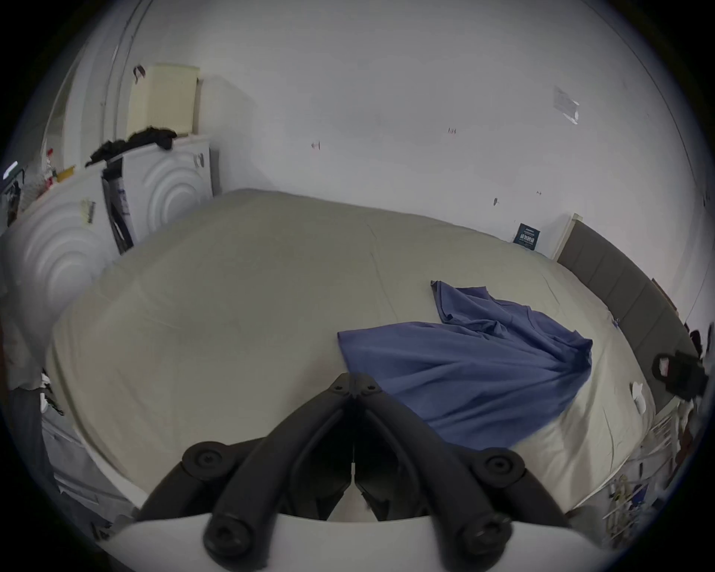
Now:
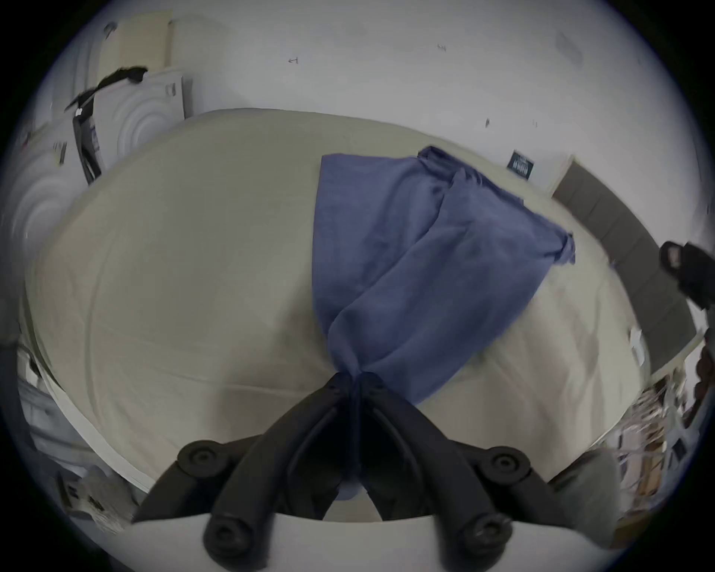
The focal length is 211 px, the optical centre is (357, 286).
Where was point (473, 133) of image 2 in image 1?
[482, 215]
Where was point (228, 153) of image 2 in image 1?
[269, 316]
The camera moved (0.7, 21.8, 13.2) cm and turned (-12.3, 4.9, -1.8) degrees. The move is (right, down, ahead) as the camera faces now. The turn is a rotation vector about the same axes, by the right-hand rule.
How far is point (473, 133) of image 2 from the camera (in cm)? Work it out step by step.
In image 1: (482, 215)
Lens distortion: too large to triangulate
Depth ≈ 77.5 cm
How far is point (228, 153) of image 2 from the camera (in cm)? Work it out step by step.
In image 1: (269, 316)
Lens distortion: too large to triangulate
Depth ≈ 29.9 cm
